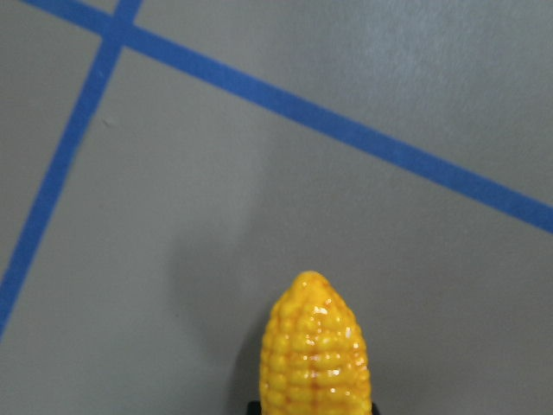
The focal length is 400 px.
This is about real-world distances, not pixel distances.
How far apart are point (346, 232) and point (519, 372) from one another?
0.097 m

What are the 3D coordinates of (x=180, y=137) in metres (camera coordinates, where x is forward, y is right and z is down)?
(0.183, -0.044, -0.032)

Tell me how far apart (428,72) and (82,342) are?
20.0 cm

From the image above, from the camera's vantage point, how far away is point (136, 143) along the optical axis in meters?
0.184

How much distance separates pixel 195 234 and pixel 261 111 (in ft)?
0.208

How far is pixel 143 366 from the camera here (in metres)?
0.185

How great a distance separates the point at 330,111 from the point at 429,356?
117 millimetres

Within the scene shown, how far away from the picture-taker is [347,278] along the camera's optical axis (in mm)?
178

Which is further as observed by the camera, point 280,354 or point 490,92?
point 490,92

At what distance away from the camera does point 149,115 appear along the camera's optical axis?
184mm

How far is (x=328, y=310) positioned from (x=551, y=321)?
0.341 ft

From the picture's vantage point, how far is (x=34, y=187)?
0.187m

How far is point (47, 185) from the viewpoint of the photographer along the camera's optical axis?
7.33 inches

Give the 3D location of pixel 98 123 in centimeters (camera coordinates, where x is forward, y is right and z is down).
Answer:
(18.5, -8.3, -3.8)

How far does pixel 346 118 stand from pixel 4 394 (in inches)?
8.15

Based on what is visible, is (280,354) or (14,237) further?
(14,237)

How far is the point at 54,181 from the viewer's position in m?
0.186

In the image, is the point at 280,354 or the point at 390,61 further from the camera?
the point at 390,61

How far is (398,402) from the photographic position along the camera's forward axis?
0.581 feet

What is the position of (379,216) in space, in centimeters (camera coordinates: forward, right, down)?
(17.7, 4.6, 0.5)

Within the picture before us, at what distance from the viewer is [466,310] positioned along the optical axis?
17.5 cm
